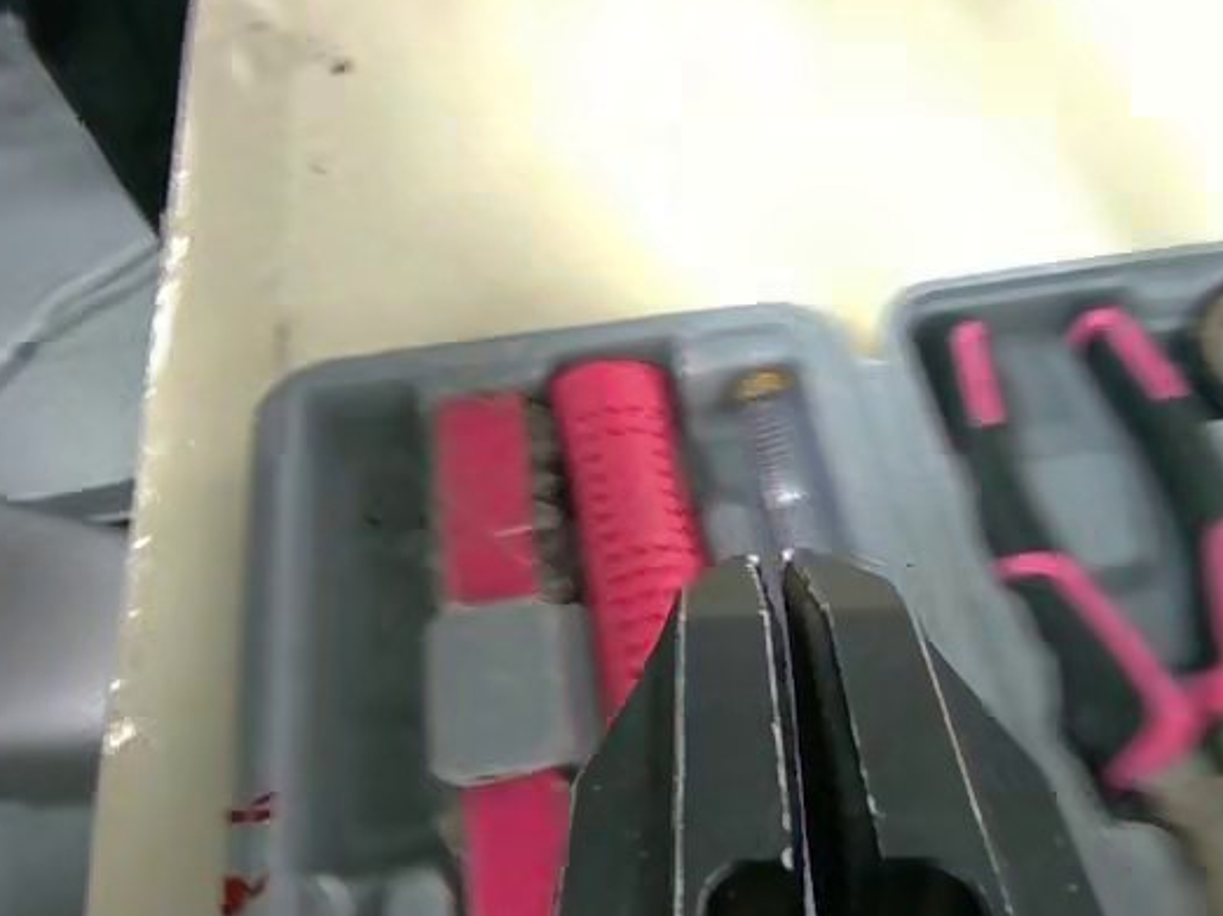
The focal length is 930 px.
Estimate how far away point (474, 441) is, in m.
0.181
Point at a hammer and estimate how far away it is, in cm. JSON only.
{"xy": [626, 481], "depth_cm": 17.0}
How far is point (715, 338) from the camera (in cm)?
19.2
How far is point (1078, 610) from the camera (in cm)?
16.1
